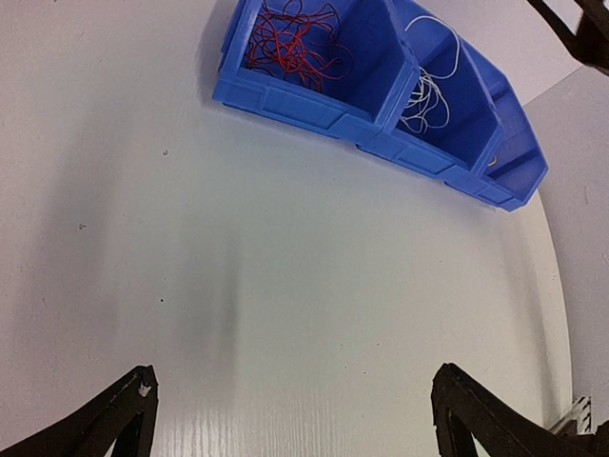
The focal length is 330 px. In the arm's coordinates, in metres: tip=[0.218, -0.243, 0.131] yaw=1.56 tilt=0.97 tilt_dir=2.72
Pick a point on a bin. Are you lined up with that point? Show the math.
Bin: pixel (313, 107)
Spot straight below the gripper: (199, 369)
Error right in the image ≈ 0.061 m
Error up in the image ≈ 0.207 m
Image right, in the arm's axes = (cos(yaw), sin(yaw)) = (cos(1.56), sin(1.56)) = (0.011, 1.000)
Image up, in the arm's axes = (-sin(yaw), cos(yaw)) = (-1.000, 0.011)
Move = error right × image right + error up × image up = 0.061 × (0.011, 1.000) + 0.207 × (-1.000, 0.011) = (-0.206, 0.063) m
Goal = tip + move = (0.218, -0.243) + (-0.206, 0.063) = (0.012, -0.180) m
Length of the move = √((-0.206)² + 0.063²) = 0.215 m
Lined up (within 0.02 m)? 0.215 ≥ 0.02, so no
